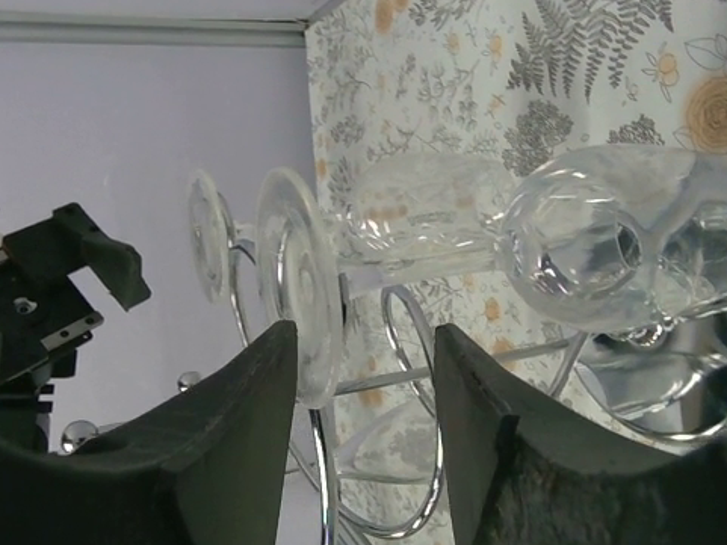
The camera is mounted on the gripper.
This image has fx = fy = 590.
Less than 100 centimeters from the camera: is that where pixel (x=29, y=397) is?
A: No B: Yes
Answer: B
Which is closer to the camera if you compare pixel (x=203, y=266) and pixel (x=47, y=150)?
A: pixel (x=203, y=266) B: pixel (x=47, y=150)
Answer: A
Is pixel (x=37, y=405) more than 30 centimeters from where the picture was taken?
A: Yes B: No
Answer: A
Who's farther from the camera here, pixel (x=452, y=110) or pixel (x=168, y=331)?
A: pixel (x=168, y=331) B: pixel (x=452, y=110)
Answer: A
